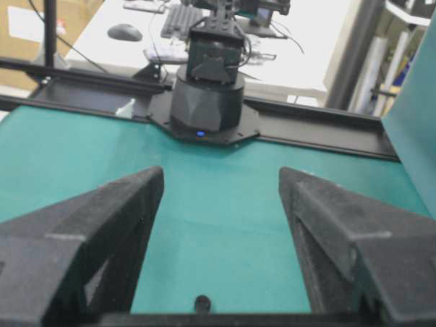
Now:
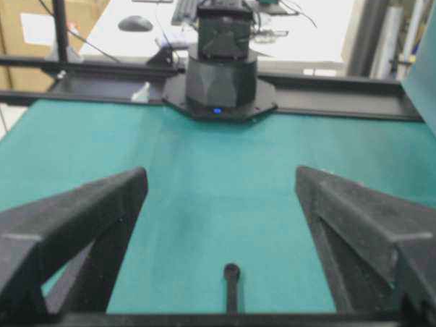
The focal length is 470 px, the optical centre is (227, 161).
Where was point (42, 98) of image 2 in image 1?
[25, 104]
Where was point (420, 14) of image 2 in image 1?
[404, 46]
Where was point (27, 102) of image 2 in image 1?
[9, 107]
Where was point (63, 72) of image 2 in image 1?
[48, 78]
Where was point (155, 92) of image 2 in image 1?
[139, 108]
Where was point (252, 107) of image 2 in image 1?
[235, 133]
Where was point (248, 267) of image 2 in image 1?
[219, 300]
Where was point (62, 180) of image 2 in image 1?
[39, 194]
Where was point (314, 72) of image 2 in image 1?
[296, 99]
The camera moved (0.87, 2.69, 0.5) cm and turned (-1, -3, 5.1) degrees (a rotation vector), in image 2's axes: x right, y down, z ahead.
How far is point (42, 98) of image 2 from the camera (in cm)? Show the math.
Same point in image 1: (25, 104)
Lens distortion: small
Without the rotation = (25, 104) rotated by (1, 3, -5.1) degrees = (49, 114)
Parallax in y = 114 − 98 = 16 px
Pixels from centre = 114 − 161 = -47 px
Depth = (focal length × move down − pixels from centre × move ahead) ÷ parallax = (470 × 2.69 − (-47) × 0.5) ÷ 16 = (1264.3 − (-23.5)) ÷ 16 = 1287.8 ÷ 16 = 80.5 cm
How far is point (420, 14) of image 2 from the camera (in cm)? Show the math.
Same point in image 1: (404, 46)
Lens distortion: small
Without the rotation = (404, 46) rotated by (1, 3, -5.1) degrees = (422, 18)
Parallax in y = 18 − 14 = 4 px, too small to triangulate
Estimated depth ≈ 236.0 cm
